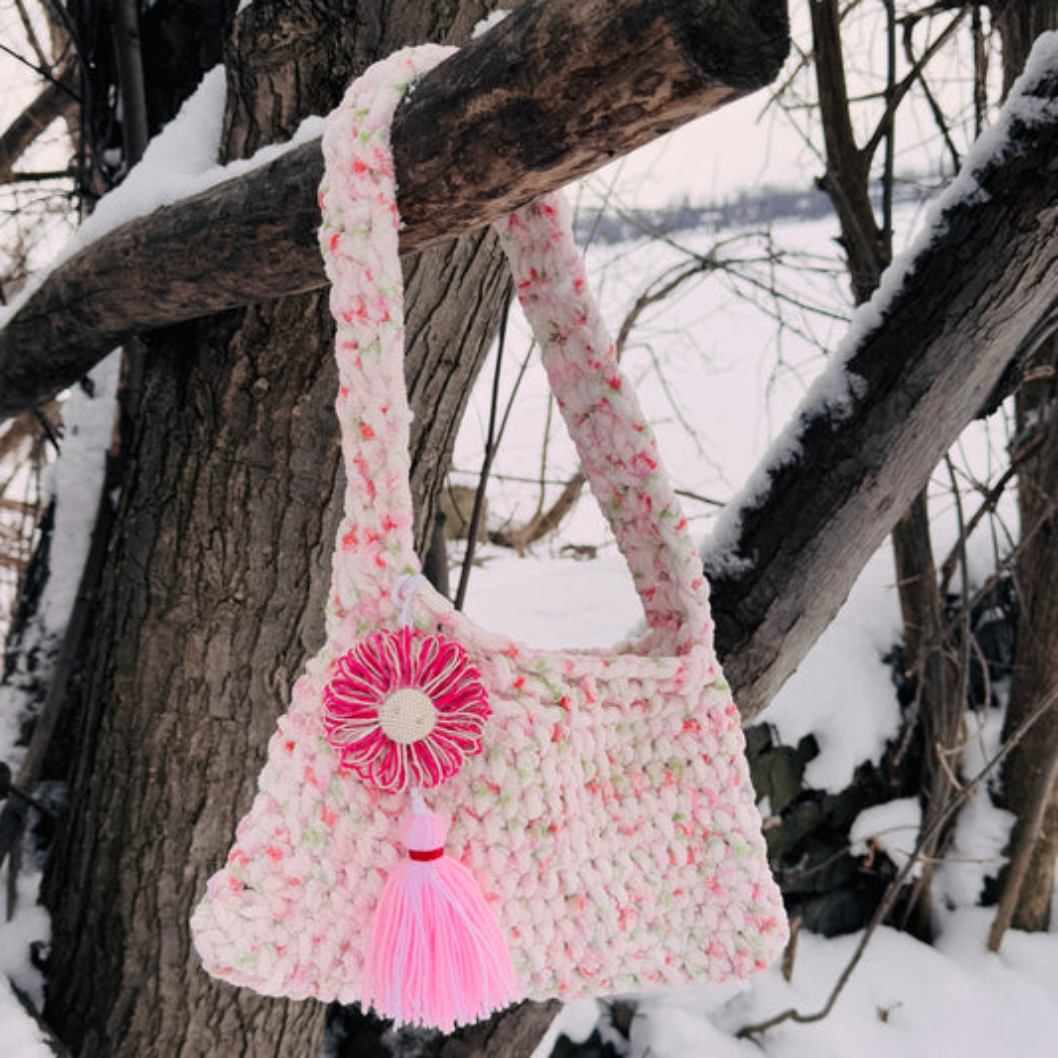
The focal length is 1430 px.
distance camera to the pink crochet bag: 667 millimetres
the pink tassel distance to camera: 651 millimetres
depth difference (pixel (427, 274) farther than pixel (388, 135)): 260 millimetres
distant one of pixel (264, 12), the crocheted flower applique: pixel (264, 12)
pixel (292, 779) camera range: 692 millimetres
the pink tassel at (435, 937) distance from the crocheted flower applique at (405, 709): 104 millimetres
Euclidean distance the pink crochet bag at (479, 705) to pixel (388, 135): 266 millimetres
